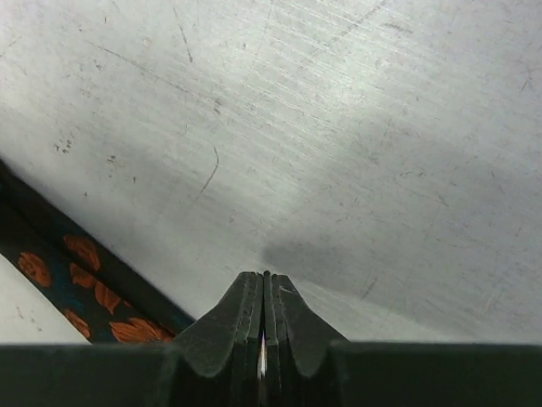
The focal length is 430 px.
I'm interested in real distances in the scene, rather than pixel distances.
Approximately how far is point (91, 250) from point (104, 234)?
1.1cm

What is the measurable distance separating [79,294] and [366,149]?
0.523 ft

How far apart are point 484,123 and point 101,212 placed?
154mm

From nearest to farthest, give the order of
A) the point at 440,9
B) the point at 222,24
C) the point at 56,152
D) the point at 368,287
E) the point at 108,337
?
the point at 440,9, the point at 222,24, the point at 368,287, the point at 56,152, the point at 108,337

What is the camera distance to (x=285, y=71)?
0.407 ft

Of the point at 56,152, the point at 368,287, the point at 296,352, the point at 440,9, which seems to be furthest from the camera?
the point at 56,152

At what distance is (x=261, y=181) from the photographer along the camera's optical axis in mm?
145

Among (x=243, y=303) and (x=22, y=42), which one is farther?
(x=22, y=42)

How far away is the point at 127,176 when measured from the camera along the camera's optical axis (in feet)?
0.562

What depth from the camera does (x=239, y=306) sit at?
0.103 m

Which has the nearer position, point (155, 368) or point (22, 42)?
point (155, 368)

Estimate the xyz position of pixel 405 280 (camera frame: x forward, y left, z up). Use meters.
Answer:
(0.138, -0.044, -0.025)

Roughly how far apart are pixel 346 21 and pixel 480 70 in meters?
0.035

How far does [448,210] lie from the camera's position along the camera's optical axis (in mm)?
122

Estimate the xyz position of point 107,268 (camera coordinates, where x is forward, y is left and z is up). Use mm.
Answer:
(197, 76, -31)

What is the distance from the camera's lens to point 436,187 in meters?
0.121

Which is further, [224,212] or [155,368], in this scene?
[224,212]

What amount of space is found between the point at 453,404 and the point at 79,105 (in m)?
0.169

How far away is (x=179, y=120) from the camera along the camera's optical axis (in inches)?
5.82

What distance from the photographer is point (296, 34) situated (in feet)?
0.386

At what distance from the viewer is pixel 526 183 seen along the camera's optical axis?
0.110 m

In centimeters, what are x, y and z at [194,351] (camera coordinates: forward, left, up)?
(7.6, 1.4, -2.7)

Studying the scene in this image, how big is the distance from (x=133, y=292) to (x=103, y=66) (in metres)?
0.101
